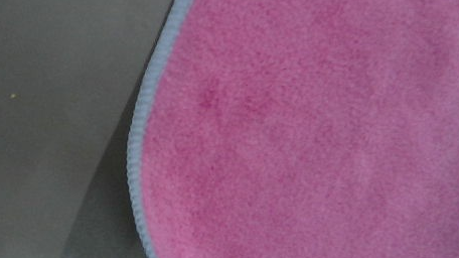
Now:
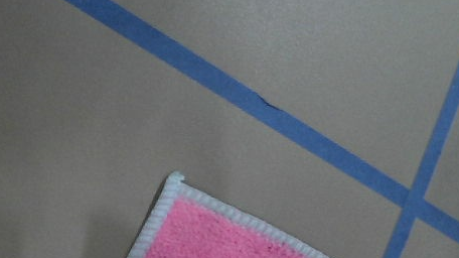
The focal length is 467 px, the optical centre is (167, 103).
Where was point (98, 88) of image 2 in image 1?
out of view
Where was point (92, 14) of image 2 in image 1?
out of view
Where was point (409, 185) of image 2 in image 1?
out of view
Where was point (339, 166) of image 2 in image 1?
out of view
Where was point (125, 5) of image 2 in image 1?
out of view
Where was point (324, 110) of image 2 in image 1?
out of view
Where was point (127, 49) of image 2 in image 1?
out of view
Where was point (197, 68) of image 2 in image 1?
out of view
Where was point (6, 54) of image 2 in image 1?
out of view
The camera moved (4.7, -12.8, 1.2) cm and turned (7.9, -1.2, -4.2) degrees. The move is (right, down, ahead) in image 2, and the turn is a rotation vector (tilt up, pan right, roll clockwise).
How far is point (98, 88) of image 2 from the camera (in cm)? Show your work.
Same point in image 1: out of view, so can't triangulate
Estimated depth ≈ 19.0 cm
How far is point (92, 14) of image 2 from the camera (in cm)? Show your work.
Same point in image 1: out of view, so can't triangulate
Estimated depth ≈ 18.9 cm
